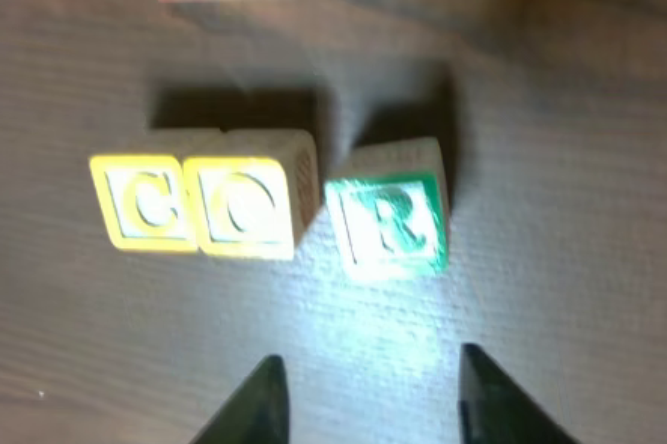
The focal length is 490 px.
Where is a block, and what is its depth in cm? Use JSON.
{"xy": [386, 191], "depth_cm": 12.4}
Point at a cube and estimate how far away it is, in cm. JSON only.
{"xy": [252, 181], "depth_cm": 13.4}
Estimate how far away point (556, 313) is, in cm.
16.6
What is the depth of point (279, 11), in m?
0.143
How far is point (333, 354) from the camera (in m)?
0.191
